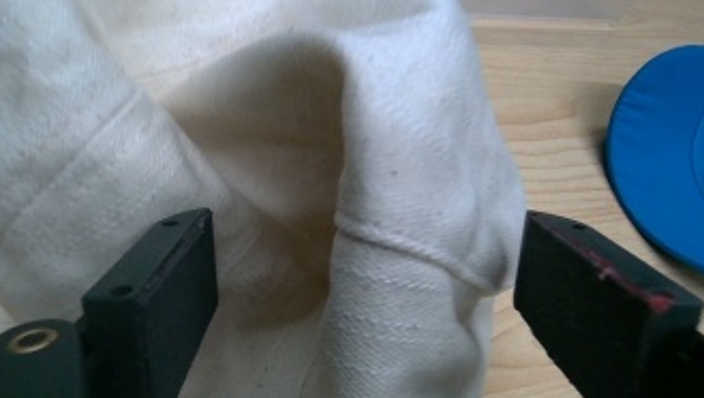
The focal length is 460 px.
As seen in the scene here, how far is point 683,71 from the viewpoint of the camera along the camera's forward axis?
28.4cm

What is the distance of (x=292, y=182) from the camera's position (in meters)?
0.099

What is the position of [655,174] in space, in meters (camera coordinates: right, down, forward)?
(0.170, -0.014, 0.271)

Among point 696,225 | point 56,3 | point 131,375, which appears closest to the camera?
point 131,375

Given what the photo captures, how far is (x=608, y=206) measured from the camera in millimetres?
251

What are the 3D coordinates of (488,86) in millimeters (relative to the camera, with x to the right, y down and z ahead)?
(78, -64, 272)

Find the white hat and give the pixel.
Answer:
(223, 172)

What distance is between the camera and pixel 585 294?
7.8 centimetres

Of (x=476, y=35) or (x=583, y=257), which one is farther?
(x=476, y=35)

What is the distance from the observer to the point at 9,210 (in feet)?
0.233

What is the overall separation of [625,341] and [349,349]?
41mm

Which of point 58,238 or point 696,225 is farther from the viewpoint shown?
point 696,225

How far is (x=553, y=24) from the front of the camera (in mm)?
350

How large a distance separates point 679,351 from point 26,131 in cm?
10.1

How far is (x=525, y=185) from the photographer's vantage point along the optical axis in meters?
0.236

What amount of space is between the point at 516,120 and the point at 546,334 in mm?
195

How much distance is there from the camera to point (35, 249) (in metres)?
0.075

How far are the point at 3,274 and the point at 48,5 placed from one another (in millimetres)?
47
